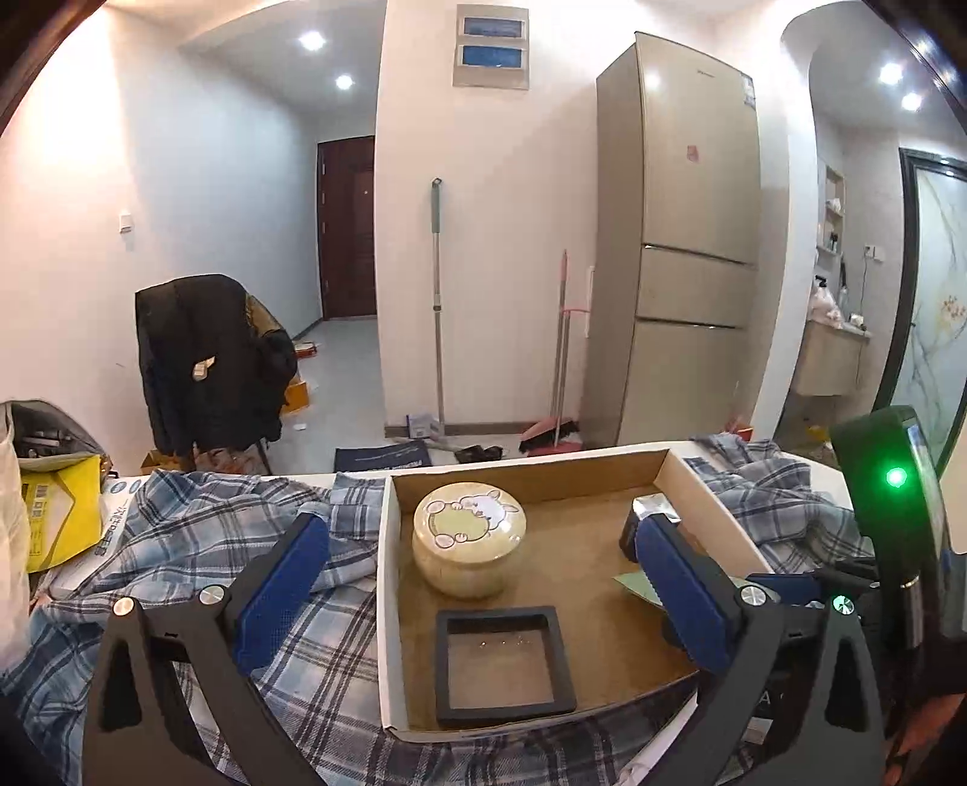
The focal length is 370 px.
If this image were split down the middle into two tiles, which tile would hold the part of the fridge at (695, 242), right or left?
Answer:
right
Would it be wrong to say the part of the fridge at (695, 242) is in the right half of the picture?
Answer:
no
